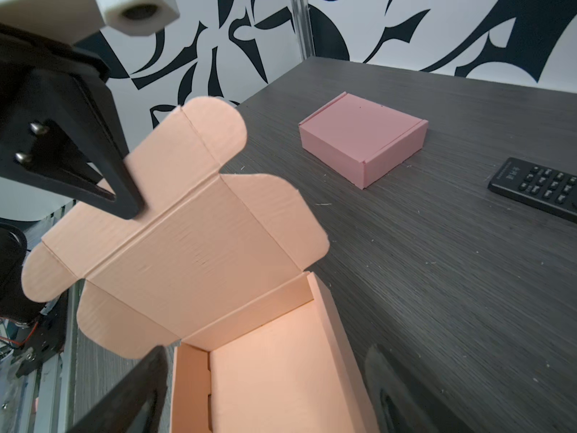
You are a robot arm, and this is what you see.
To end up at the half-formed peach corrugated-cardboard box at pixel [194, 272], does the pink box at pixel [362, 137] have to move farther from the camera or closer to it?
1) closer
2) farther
1
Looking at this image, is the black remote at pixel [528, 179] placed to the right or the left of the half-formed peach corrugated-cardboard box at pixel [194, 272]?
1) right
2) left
1
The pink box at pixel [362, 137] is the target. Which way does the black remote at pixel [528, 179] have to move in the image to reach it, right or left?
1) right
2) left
2
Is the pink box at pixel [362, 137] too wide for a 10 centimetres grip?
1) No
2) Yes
2
